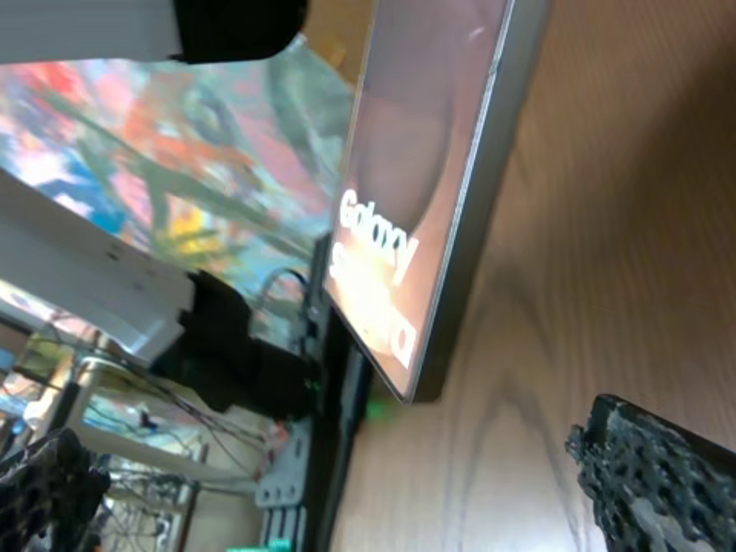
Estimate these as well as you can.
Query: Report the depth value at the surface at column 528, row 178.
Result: 390 mm.
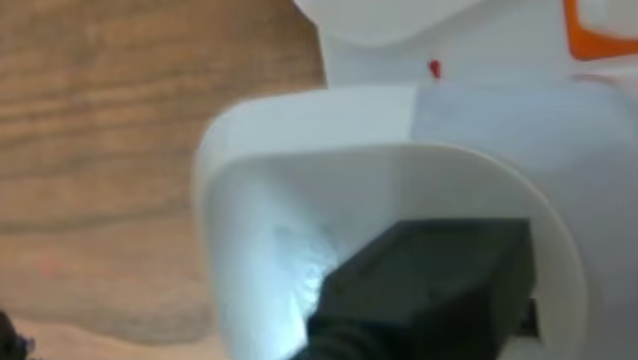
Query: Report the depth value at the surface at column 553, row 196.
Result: 71 mm.
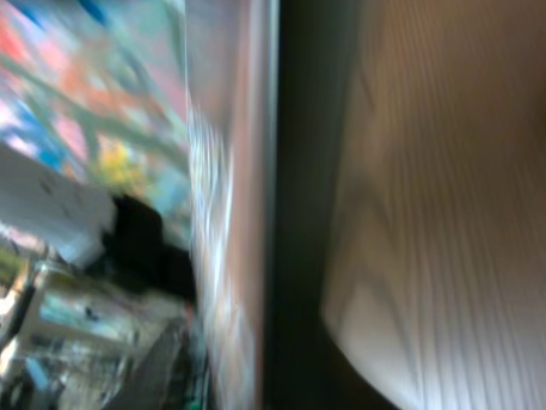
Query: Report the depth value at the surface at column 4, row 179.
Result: 289 mm.
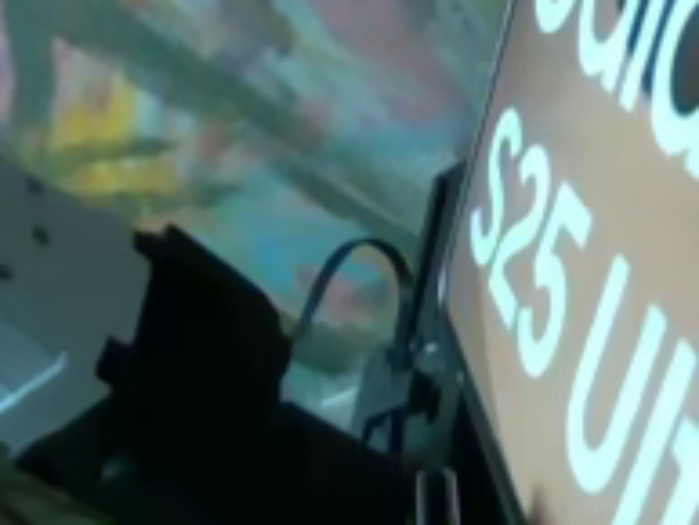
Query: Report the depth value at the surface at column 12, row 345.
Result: 334 mm.
